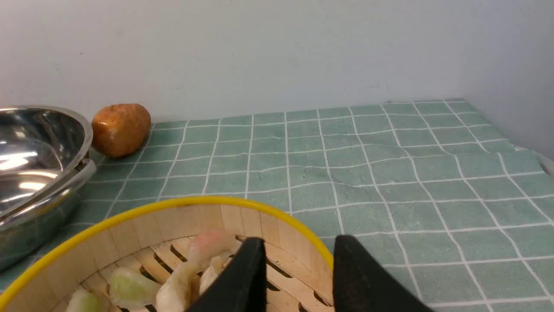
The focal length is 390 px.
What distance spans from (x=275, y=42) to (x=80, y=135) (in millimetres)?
273

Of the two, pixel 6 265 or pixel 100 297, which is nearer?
pixel 100 297

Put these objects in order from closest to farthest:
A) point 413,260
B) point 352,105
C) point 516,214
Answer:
point 413,260 → point 516,214 → point 352,105

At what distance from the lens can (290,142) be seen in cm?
52.7

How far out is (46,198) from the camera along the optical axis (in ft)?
1.104

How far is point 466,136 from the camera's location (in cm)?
49.8

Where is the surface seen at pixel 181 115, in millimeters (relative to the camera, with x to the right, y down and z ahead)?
(-159, -74, 604)

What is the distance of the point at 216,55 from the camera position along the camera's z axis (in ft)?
1.801

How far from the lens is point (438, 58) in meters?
0.562

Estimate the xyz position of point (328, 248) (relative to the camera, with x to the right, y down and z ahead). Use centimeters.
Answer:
(3.9, 7.7, 35.7)

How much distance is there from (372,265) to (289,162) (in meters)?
0.390

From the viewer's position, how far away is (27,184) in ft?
1.545

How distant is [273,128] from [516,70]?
0.366 metres

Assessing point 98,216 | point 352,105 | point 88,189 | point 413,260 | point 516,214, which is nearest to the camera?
point 413,260

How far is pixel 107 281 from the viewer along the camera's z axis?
310mm

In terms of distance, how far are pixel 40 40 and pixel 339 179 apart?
1.435 ft

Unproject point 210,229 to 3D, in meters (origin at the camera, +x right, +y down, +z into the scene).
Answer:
(-0.065, 0.058, 0.343)

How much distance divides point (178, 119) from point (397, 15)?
35.0 cm

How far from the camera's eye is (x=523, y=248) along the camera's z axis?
33.3 centimetres

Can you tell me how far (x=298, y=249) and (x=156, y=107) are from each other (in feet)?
1.269

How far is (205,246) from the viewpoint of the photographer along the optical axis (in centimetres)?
32.4

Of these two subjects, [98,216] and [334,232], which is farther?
[98,216]
